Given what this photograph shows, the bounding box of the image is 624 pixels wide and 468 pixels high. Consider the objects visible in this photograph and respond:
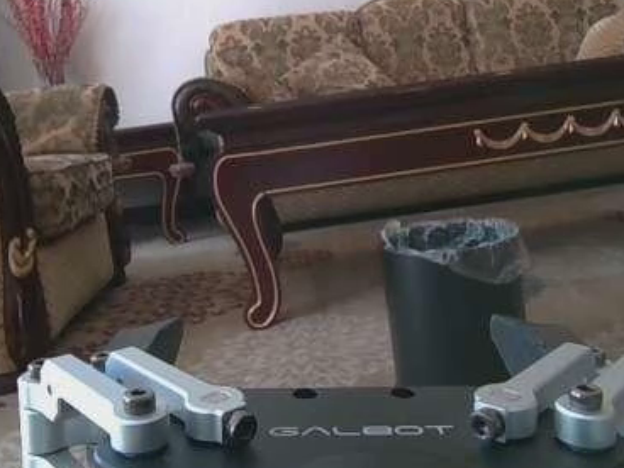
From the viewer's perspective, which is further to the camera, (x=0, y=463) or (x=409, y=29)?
(x=409, y=29)

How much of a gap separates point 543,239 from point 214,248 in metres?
1.226

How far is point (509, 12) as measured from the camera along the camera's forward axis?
320.5 cm

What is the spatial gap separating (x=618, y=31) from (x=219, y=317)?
2.216 metres

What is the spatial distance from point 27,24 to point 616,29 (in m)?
2.736

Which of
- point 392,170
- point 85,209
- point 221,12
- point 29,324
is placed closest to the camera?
point 29,324

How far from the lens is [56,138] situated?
78.87 inches

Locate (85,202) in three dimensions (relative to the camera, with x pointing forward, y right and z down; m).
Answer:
(1.697, -0.576, -0.081)

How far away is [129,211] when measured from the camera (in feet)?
11.273

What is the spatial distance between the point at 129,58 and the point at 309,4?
99.2 cm

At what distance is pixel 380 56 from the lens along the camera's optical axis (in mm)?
3214

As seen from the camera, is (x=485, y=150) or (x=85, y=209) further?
(x=85, y=209)

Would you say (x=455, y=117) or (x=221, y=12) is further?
(x=221, y=12)

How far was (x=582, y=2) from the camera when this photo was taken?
3.206 metres

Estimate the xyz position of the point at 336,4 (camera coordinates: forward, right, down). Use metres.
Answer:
(3.464, 0.131, -1.219)

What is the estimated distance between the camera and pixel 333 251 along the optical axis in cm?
227.4

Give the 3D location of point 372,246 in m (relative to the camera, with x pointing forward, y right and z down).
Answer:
(2.281, 0.204, 0.040)

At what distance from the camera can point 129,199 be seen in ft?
11.051

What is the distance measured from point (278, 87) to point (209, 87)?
0.363 meters

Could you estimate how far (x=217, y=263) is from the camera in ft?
7.640

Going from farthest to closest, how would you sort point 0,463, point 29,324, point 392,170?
point 392,170 → point 29,324 → point 0,463

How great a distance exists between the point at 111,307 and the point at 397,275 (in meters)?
1.179

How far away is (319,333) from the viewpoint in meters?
1.498
